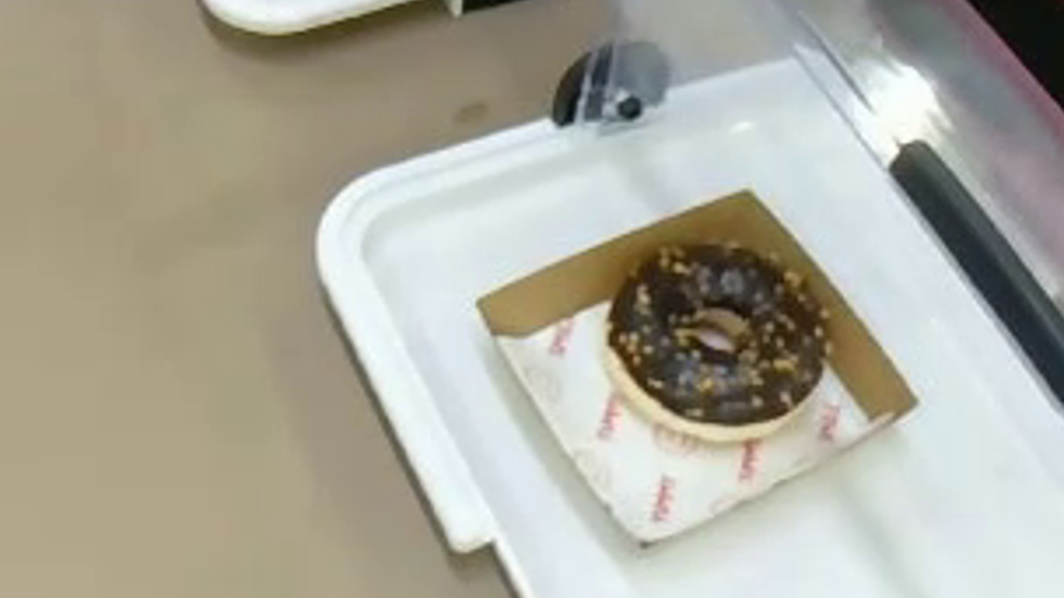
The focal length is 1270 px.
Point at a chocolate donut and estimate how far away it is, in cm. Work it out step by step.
Location: (715, 337)
Endpoints: (607, 342), (824, 342)
Size in the image = 824 - 607 = 217 px
Actual size ≈ 9.1 cm
Depth = focal length * actual size / size in the image = 1270 * 9.1 / 217 = 53.3 cm
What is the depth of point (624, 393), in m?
0.520
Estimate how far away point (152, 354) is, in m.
0.513
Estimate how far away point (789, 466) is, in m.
0.510
